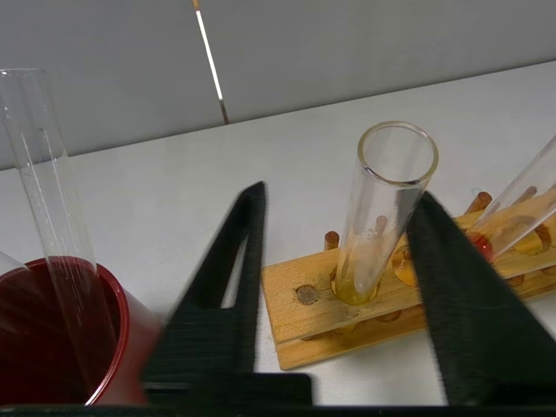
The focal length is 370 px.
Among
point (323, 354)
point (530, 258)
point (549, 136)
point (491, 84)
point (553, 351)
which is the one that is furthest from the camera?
point (491, 84)

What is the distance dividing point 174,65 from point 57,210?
0.502ft

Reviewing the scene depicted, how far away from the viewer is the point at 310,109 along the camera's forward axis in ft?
1.198

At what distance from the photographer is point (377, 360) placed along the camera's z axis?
0.777ft

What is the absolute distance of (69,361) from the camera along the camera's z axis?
216mm

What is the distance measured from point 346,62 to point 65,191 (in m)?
0.270

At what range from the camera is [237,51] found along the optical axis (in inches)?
11.90

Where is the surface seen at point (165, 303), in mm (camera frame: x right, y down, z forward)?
(-79, 67, 270)

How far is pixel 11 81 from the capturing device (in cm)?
28.5

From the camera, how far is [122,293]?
179 millimetres

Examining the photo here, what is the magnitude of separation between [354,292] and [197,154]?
0.230 meters

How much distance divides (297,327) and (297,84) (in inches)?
9.54

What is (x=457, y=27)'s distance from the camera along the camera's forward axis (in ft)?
1.062

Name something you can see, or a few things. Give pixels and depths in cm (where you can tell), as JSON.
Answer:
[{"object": "dark red cup", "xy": [22, 330], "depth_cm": 19.5}, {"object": "yellow tube", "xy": [380, 214]}]

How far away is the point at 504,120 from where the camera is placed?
340 mm

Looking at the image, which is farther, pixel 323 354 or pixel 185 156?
pixel 185 156

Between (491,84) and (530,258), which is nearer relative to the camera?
(530,258)

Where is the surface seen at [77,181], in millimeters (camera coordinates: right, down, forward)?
(-175, -24, 337)
